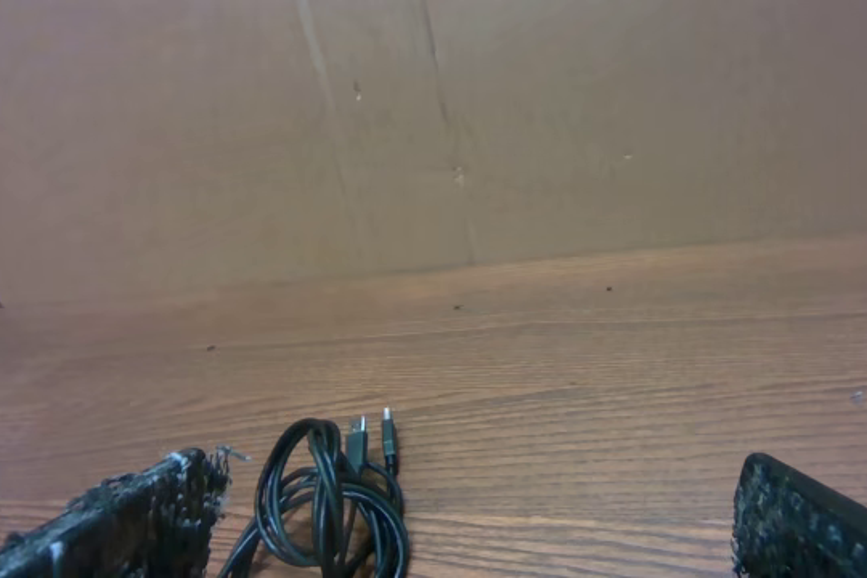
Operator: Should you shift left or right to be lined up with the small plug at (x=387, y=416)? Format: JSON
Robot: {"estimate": "left"}
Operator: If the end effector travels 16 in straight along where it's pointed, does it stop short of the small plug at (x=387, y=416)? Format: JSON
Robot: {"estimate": false}
